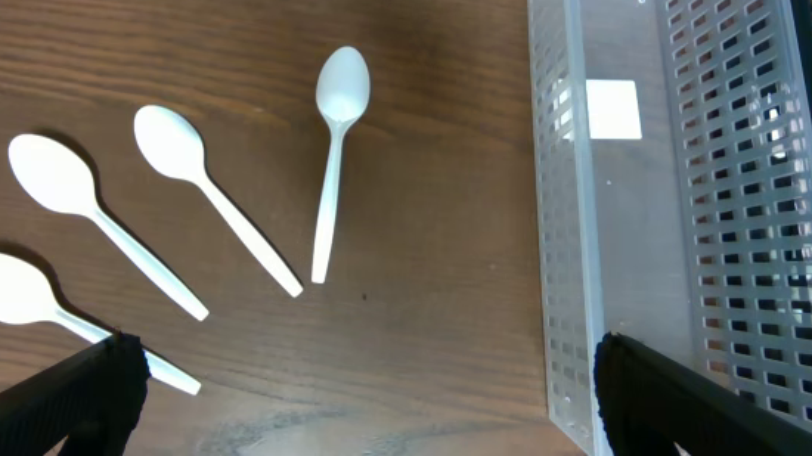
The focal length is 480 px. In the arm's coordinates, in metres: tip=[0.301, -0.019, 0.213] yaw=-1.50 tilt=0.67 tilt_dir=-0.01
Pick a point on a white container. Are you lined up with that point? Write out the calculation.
White container: pixel (684, 233)
Spot straight below the gripper: (340, 314)
Gap right in the picture ≈ 0.240 m
Gap up in the picture ≈ 0.055 m
Picture right, in the arm's axes = (cos(yaw), sin(yaw)) = (cos(-1.50), sin(-1.50)) = (0.071, -0.997)
Picture up, in the arm's axes = (-sin(yaw), cos(yaw)) = (0.997, 0.071)
Move = gap right × picture right + gap up × picture up = 0.240 × (0.071, -0.997) + 0.055 × (0.997, 0.071) = (0.072, -0.235) m
Goal = tip + move = (0.301, -0.019) + (0.072, -0.235) = (0.373, -0.254) m
Length of the move = √(0.072² + (-0.235)²) = 0.246 m
Lined up (within 0.02 m)? 0.246 ≥ 0.02, so no
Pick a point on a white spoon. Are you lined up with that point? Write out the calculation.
White spoon: pixel (170, 140)
Spot straight below the gripper: (340, 314)
Gap right in the picture ≈ -0.117 m
Gap up in the picture ≈ 0.115 m
Picture right, in the arm's axes = (cos(yaw), sin(yaw)) = (cos(-1.50), sin(-1.50)) = (0.071, -0.997)
Picture up, in the arm's axes = (-sin(yaw), cos(yaw)) = (0.997, 0.071)
Move = gap right × picture right + gap up × picture up = -0.117 × (0.071, -0.997) + 0.115 × (0.997, 0.071) = (0.106, 0.125) m
Goal = tip + move = (0.301, -0.019) + (0.106, 0.125) = (0.407, 0.106) m
Length of the move = √(0.106² + 0.125²) = 0.164 m
Lined up (within 0.02 m)? 0.164 ≥ 0.02, so no
